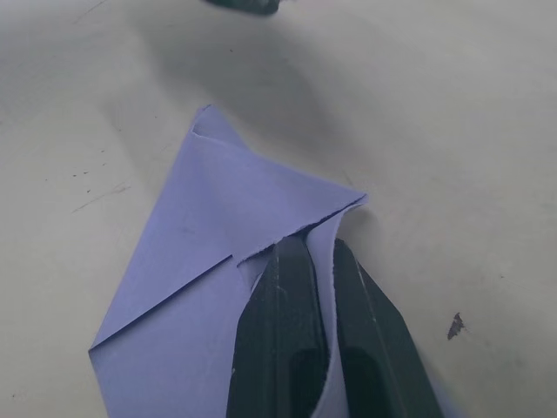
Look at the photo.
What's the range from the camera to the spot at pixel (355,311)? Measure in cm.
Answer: about 6 cm
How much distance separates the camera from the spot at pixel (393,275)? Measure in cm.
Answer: about 10 cm
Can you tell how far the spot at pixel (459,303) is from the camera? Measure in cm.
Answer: about 9 cm
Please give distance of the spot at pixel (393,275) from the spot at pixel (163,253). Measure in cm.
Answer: about 7 cm
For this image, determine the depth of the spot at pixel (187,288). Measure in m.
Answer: about 0.10 m
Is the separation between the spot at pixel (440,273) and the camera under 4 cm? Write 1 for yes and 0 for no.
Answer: 0
